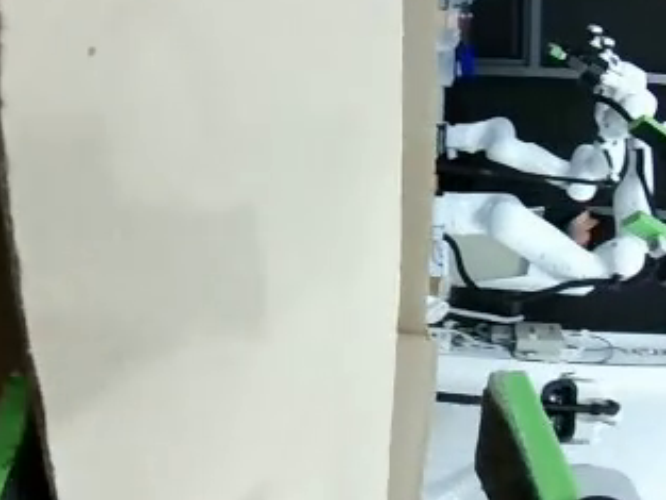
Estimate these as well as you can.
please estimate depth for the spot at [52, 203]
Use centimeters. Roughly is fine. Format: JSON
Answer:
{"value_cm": 10}
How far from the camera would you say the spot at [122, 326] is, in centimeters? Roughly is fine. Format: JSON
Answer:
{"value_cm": 12}
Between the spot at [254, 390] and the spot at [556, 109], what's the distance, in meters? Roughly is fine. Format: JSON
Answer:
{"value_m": 4.78}
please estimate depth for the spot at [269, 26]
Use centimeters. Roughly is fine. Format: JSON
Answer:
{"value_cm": 14}
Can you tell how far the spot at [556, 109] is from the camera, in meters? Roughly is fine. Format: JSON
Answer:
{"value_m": 4.64}
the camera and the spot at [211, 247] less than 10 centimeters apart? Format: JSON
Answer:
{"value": false}
